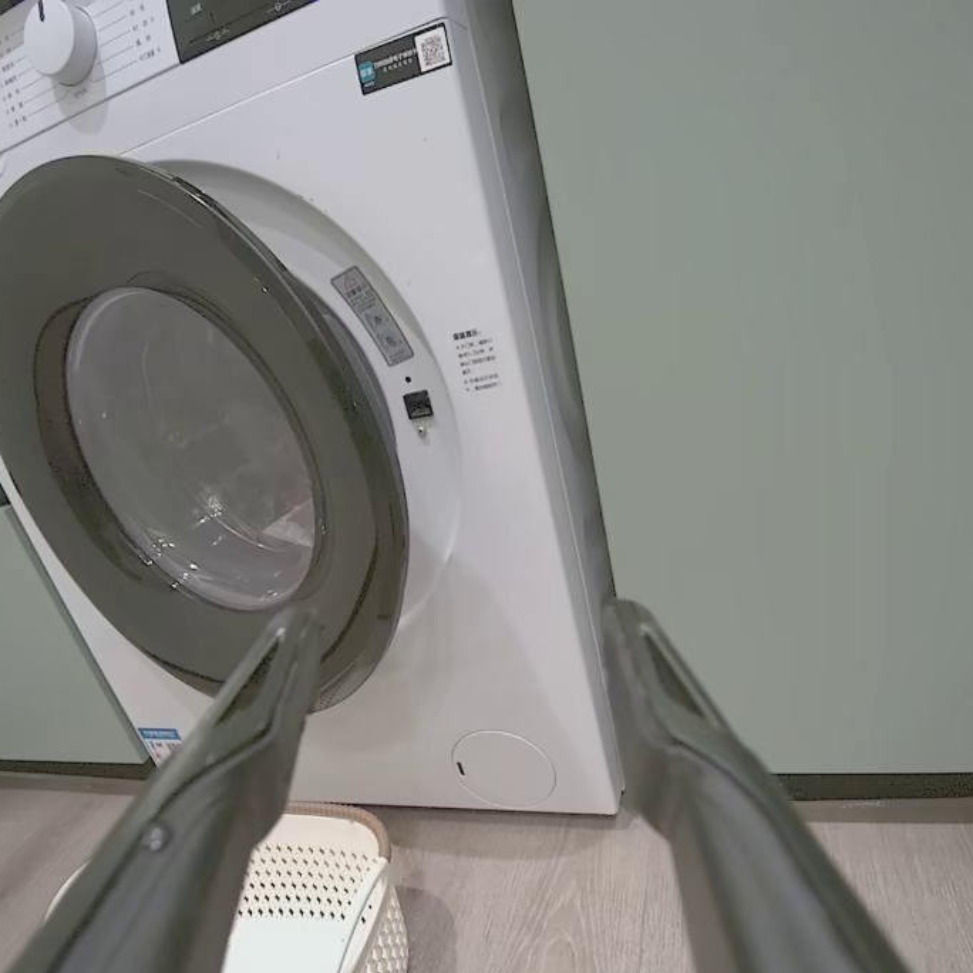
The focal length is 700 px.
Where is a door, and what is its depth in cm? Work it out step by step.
Location: (22, 299)
Opposite edges: (22, 178), (359, 684)
Span in pixels = √((359 - 22)² + (684 - 178)²) = 608 px
Actual span ≈ 51.0 cm
Depth = focal length · actual span / span in pixels = 700 · 51.0 / 608 = 58.7 cm
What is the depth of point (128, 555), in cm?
73.2
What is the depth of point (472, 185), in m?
0.486
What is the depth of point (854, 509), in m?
0.523
